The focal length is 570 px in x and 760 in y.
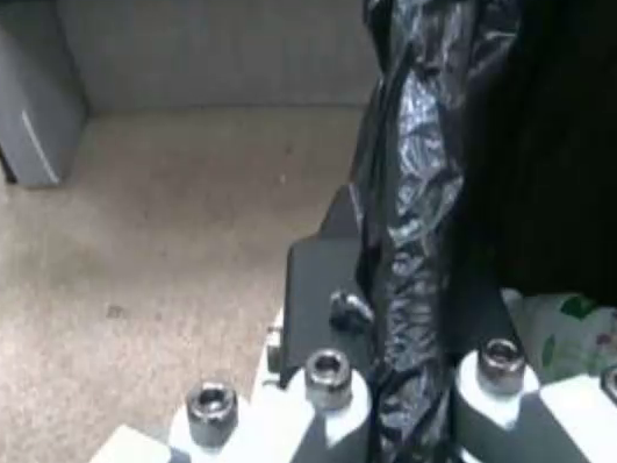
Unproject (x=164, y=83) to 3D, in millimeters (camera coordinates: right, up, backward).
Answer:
(-178, 138, -702)

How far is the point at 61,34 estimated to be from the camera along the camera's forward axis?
0.665 meters

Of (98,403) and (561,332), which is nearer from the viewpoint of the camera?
(561,332)

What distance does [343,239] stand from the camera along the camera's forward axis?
0.408ft

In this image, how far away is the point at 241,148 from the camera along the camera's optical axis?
0.677 metres

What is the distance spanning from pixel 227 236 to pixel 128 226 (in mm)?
114

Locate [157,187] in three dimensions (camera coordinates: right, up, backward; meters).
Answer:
(-0.173, 0.038, -0.649)

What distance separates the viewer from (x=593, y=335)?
0.256 meters

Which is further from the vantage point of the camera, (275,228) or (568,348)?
(275,228)

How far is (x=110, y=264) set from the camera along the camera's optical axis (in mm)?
588

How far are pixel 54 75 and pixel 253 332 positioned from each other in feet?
1.132

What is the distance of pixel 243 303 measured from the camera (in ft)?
1.786

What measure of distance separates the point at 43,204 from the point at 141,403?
0.264m

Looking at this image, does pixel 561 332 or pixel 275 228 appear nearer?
pixel 561 332

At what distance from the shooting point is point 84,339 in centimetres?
53.5

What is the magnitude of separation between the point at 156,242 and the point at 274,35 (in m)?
0.222

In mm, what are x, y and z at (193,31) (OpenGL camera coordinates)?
(-134, 174, -660)

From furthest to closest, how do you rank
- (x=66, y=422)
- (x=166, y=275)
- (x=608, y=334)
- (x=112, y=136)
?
(x=112, y=136)
(x=166, y=275)
(x=66, y=422)
(x=608, y=334)

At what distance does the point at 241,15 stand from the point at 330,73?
117mm

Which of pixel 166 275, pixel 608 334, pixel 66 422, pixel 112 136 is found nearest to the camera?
pixel 608 334

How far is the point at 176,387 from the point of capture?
49.6 centimetres

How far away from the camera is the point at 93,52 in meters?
0.683

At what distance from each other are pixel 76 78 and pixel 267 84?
238 mm
